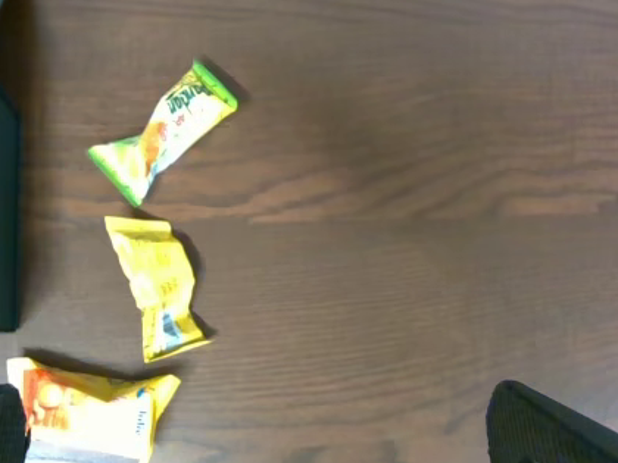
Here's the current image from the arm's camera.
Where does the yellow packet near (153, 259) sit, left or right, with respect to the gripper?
left
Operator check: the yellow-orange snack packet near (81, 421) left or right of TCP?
left
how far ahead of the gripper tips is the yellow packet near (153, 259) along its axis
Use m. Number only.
0.243
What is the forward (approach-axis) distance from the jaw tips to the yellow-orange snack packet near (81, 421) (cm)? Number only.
17.4
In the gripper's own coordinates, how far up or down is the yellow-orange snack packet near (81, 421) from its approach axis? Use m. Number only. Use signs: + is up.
-0.175
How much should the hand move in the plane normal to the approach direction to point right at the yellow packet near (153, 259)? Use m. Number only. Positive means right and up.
-0.071, -0.085
